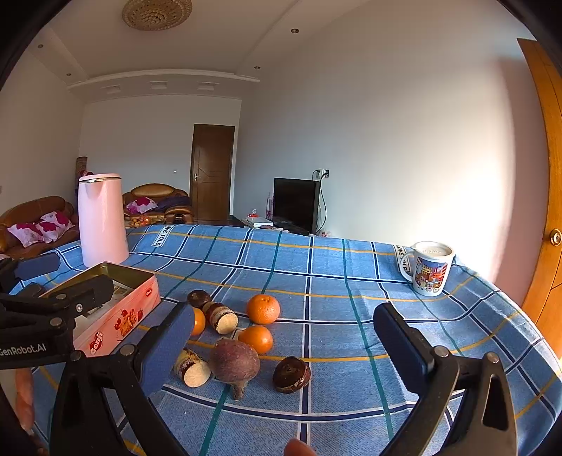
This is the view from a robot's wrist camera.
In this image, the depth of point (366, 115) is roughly 1302 millimetres.
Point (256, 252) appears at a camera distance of 488 millimetres.
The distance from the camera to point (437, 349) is 61 millimetres.
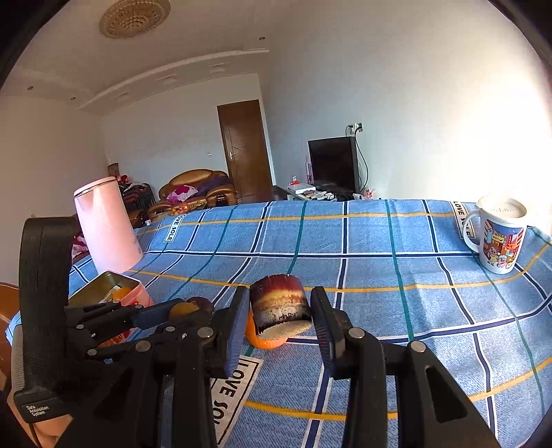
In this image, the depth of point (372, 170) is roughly 1477 millimetres.
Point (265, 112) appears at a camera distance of 3850 millimetres.
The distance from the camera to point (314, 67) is 1659 millimetres.
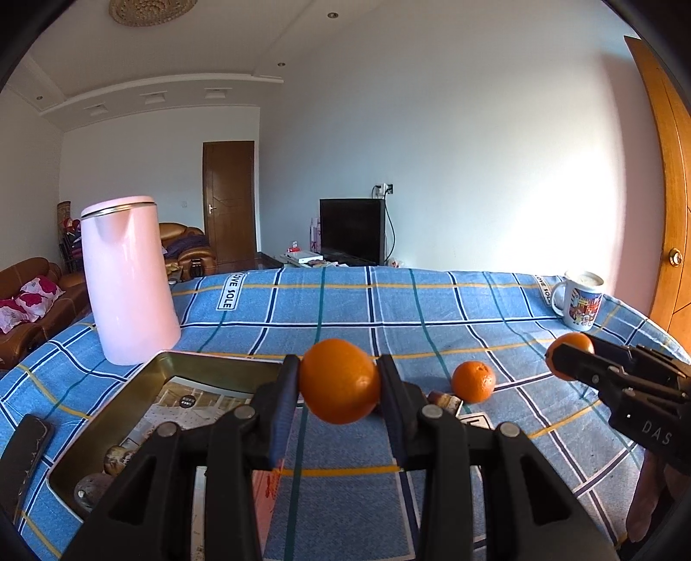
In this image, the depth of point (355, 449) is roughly 185 millimetres.
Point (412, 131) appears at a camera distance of 1405 millimetres.
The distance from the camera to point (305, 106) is 2409 millimetres.
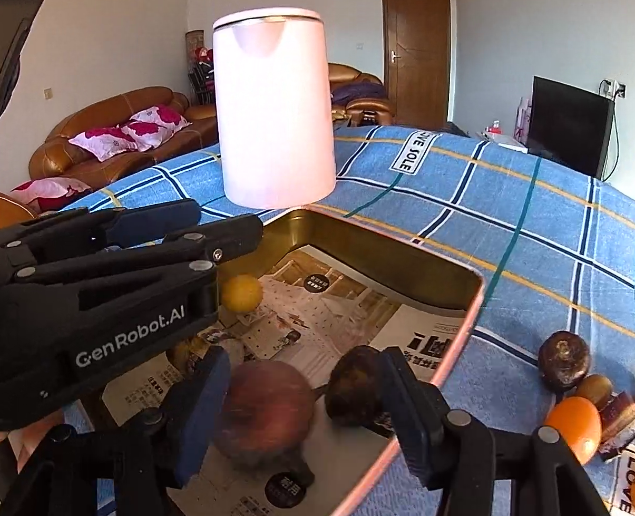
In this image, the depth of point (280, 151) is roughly 318 millimetres.
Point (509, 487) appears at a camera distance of 107 millimetres.
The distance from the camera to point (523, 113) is 1770 millimetres.
